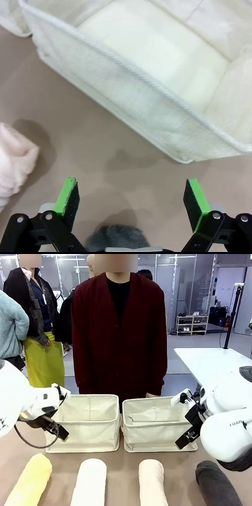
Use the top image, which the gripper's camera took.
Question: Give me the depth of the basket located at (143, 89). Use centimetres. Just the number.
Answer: 14.9

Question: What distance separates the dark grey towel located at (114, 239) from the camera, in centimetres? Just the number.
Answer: 19.1

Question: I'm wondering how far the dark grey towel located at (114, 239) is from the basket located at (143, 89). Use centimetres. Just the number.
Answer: 16.7

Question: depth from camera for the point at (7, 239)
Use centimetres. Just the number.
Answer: 6.8

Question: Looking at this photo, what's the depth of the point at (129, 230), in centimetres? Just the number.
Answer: 20.2

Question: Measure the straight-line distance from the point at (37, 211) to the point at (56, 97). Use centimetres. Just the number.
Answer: 16.1

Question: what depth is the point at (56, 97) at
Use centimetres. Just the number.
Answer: 25.2

